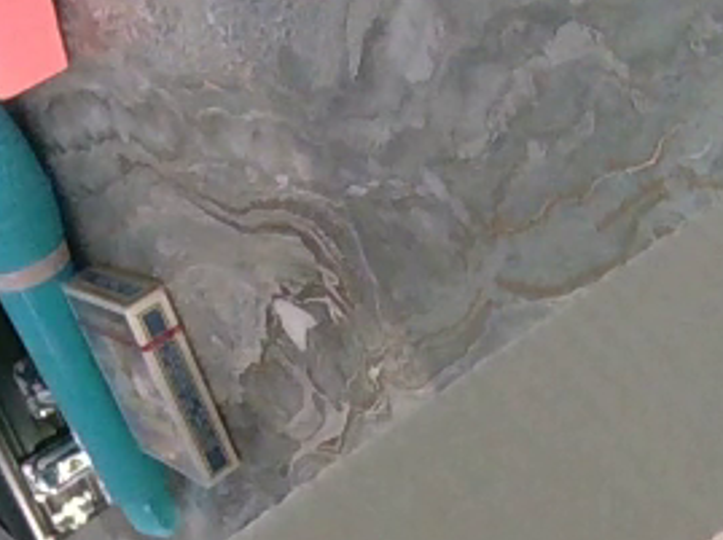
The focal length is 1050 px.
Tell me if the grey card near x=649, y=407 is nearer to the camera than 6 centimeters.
no
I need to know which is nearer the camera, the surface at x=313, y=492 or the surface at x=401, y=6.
the surface at x=313, y=492
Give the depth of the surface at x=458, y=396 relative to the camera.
around 10.7 centimeters
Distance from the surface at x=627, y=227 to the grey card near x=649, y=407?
around 10.9 centimeters
